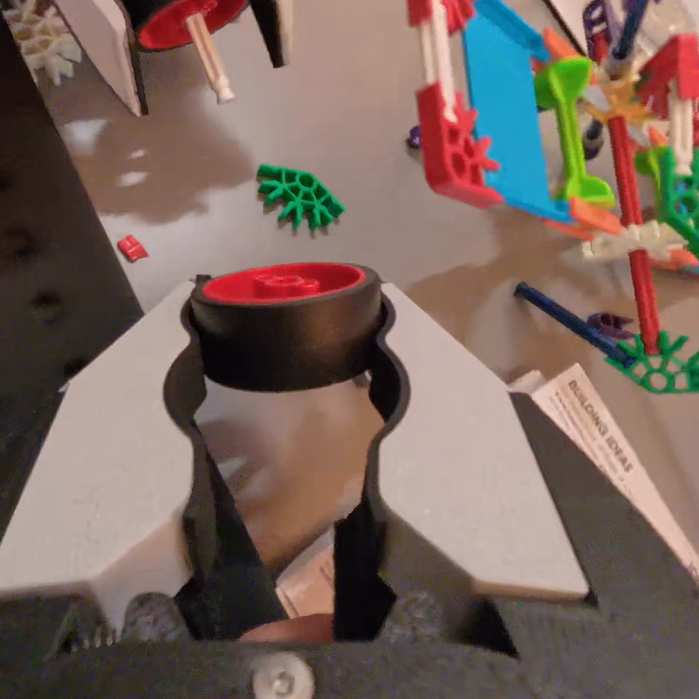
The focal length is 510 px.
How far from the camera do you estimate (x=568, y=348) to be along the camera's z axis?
0.248 m

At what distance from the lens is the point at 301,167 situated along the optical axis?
209 millimetres

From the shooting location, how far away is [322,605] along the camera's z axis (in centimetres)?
15.6

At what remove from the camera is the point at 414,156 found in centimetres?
23.9

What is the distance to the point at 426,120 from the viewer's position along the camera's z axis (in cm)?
11.5

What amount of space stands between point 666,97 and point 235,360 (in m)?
0.176

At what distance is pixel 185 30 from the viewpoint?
0.518ft

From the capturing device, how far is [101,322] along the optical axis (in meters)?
0.138

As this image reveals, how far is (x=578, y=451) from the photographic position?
0.087 meters

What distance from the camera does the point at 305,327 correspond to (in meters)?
0.099

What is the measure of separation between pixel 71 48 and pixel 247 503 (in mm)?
174

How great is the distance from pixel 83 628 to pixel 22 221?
0.394 feet

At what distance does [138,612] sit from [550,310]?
209mm

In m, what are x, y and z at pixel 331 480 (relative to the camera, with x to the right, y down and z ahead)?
(-0.008, 0.044, 0.179)

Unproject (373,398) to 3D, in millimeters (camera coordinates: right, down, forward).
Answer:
(4, 10, 115)

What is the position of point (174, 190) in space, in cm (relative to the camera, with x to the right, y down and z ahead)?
(-6.7, -6.0, 18.1)
